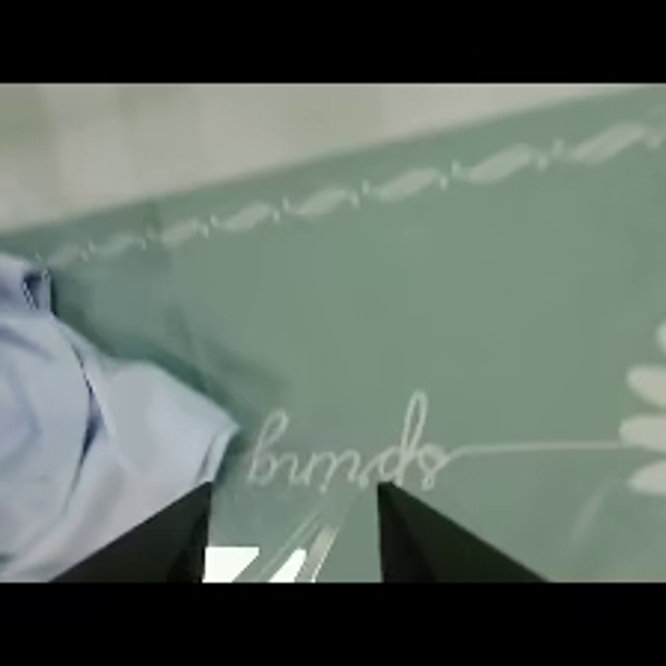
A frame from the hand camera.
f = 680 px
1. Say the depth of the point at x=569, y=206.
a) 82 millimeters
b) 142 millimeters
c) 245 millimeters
c) 245 millimeters
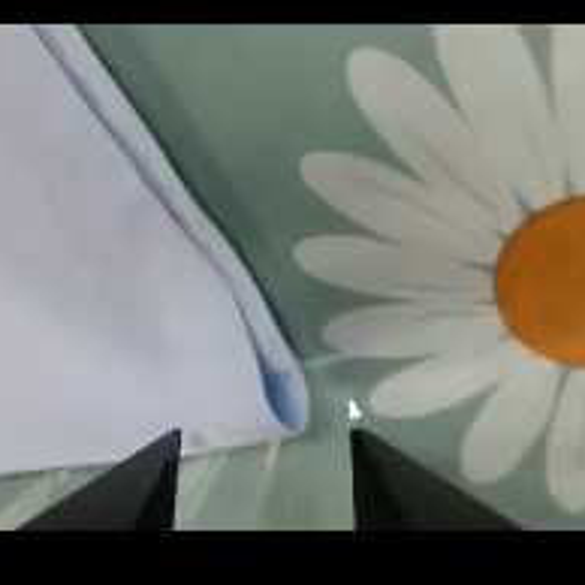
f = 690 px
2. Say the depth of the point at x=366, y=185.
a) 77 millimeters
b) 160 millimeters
b) 160 millimeters
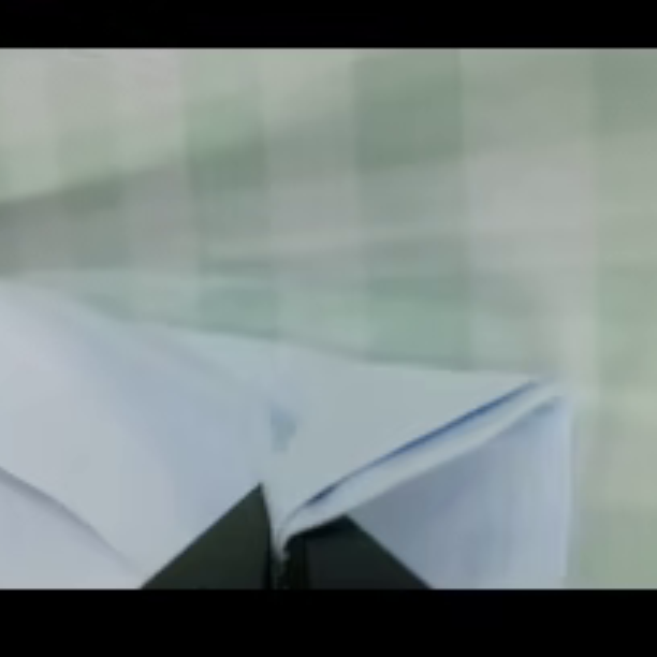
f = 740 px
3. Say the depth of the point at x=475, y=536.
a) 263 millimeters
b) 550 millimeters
a) 263 millimeters
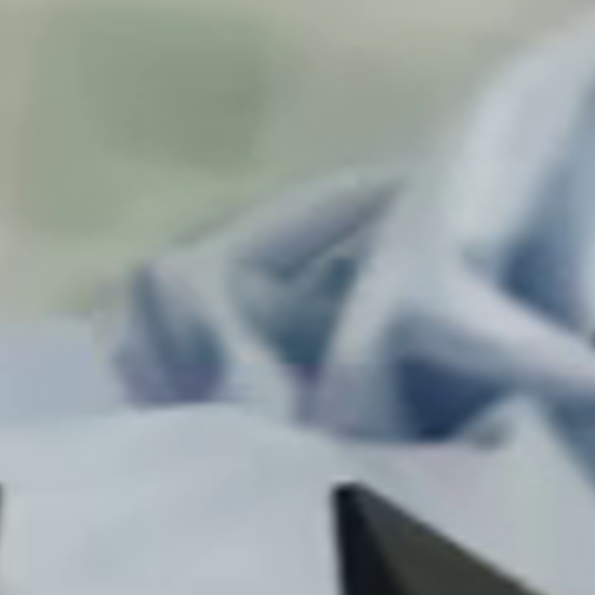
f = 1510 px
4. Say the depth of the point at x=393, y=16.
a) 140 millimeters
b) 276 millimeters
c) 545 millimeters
b) 276 millimeters
